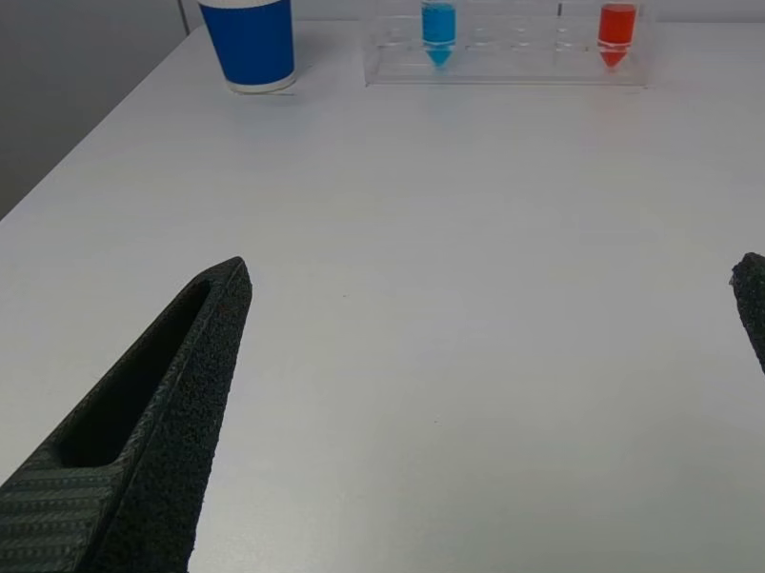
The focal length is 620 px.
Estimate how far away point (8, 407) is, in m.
0.267
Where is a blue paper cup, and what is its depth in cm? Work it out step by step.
Position in the image: (260, 46)
Edges: (207, 25), (290, 21)
Apparent size = √((290 - 207)² + (25 - 21)²) = 83 px
True size ≈ 6.3 cm
Distance from the camera = focal length × true size / apparent size = 620 × 6.3 / 83 = 47.1 cm
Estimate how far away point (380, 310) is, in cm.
31.0
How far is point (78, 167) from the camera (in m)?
0.420
